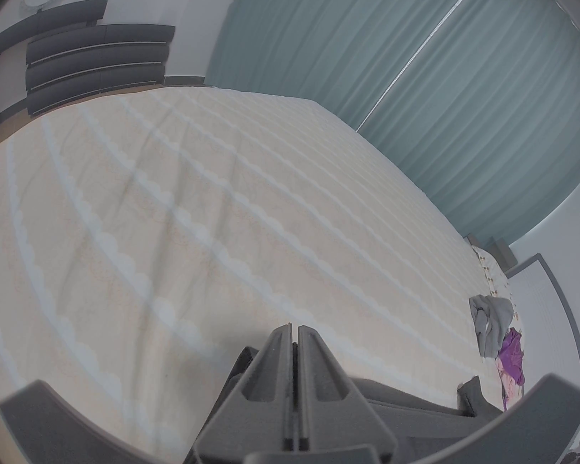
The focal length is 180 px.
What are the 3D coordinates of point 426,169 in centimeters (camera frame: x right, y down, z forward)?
(98.5, -45.5, 110.4)

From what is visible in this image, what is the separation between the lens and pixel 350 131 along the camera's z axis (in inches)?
35.39

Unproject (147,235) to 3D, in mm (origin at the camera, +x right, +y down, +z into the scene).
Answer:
(-138, 3, 153)

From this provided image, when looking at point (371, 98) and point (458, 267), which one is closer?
point (458, 267)

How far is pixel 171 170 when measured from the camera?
0.690 ft

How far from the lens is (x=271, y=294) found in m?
0.183

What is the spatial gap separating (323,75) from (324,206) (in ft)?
4.644

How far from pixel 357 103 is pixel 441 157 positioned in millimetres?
717

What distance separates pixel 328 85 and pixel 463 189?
4.174ft

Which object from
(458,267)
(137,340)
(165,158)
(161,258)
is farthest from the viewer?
(458,267)

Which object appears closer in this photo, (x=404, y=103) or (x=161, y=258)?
(x=161, y=258)

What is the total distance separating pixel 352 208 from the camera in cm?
36.1

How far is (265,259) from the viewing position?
20.4 cm

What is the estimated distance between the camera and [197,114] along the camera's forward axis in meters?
0.320

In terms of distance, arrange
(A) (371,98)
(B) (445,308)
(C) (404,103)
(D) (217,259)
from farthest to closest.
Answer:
(A) (371,98) → (C) (404,103) → (B) (445,308) → (D) (217,259)

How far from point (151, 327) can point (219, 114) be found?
16.45 inches

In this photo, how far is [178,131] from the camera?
0.862 feet

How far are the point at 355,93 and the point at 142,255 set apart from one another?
152.8cm

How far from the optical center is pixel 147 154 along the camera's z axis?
0.676ft

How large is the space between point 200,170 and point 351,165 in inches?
17.23

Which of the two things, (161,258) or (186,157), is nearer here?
(161,258)

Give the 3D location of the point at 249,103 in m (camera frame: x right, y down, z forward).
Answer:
(-0.121, -0.379, 0.478)

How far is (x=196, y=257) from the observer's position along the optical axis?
0.547ft
